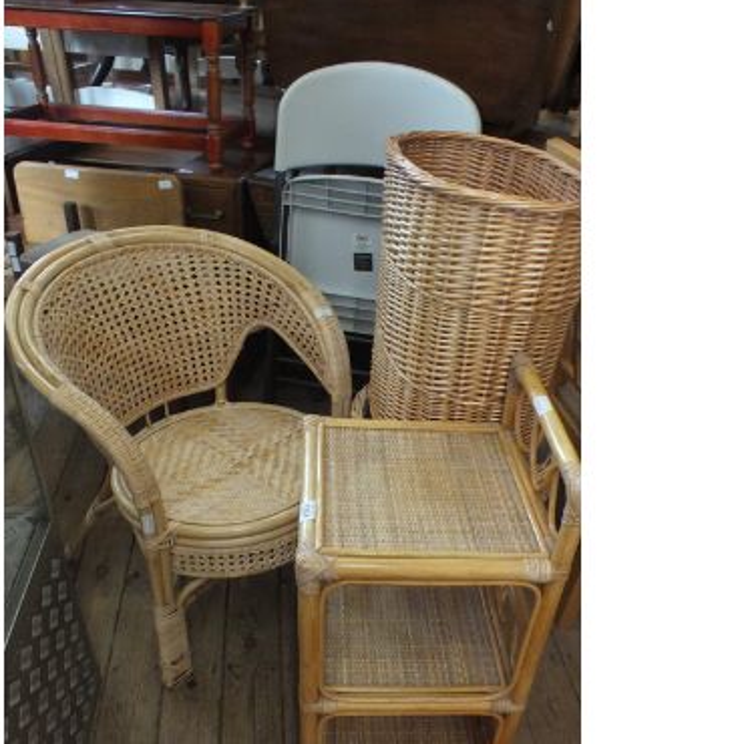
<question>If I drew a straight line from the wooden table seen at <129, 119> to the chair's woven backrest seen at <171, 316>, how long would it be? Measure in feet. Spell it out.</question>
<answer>two feet</answer>
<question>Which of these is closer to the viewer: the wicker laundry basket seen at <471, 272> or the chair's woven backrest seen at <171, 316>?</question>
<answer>the wicker laundry basket</answer>
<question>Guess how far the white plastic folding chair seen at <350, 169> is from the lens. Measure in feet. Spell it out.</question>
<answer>six feet</answer>
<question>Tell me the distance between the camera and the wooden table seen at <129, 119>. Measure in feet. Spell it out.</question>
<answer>seven feet</answer>
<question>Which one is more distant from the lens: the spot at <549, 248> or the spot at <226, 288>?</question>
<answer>the spot at <226, 288></answer>
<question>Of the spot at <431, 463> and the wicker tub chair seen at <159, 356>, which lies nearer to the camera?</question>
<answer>the spot at <431, 463></answer>
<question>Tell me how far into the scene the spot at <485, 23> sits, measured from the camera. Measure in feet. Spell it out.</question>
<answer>six feet</answer>
